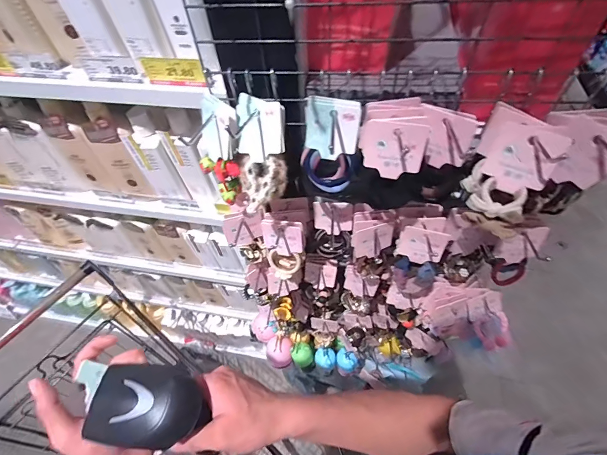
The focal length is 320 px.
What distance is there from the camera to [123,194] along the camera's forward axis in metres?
0.723

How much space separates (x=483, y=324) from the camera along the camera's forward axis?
532 millimetres

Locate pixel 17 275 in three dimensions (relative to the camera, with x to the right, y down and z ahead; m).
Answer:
(-1.161, 0.197, 1.310)

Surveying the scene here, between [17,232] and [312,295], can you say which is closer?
[312,295]

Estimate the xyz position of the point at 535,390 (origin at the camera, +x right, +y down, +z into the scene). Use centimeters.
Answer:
(96.6, 67.8, 134.1)

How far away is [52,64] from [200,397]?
0.523 m

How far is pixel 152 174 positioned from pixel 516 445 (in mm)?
679

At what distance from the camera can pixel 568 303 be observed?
1533 mm

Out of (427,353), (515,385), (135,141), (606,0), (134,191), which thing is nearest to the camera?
(606,0)

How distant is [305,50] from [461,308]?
44.3 centimetres

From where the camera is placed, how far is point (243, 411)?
323mm

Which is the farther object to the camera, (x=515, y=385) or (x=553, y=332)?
(x=553, y=332)

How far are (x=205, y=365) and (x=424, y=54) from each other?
5.123 feet

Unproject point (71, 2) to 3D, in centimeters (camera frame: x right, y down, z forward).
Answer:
(-29.5, -28.6, 40.9)

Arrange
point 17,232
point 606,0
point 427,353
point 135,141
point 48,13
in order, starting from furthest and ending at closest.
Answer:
point 17,232 > point 427,353 > point 135,141 > point 48,13 > point 606,0

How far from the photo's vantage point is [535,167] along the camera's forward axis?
0.291 meters

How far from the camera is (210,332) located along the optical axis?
50.98 inches

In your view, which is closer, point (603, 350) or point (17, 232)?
point (17, 232)

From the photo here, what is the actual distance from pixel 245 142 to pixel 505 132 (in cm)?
25.3

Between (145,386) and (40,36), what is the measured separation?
519mm

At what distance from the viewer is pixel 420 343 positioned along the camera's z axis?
0.636 meters

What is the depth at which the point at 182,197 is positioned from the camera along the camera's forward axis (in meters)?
0.693

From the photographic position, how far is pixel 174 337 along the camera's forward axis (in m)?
1.410
